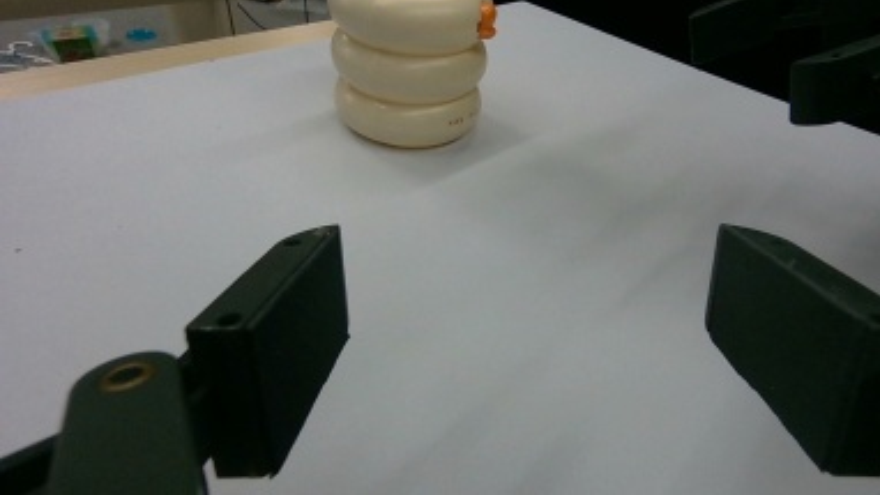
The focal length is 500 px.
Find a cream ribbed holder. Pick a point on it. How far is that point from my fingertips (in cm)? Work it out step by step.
Where the fingertips would meet: pixel (530, 252), depth ≈ 11.4 cm
Cream ribbed holder: pixel (415, 28), depth ≈ 28.0 cm
Ahead = object depth - fingertip depth = 28.0 - 11.4 = 16.6 cm
Right of the fingertips ≈ -5.0 cm
Down from the fingertips ≈ -11.4 cm
Total distance = √(ahead² + right² + down²) = √(16.6² + (-5.0)² + (-11.4)²) = 20.7 cm
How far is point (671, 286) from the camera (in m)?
0.27
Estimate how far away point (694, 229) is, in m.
0.31
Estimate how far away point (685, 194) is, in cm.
34.2
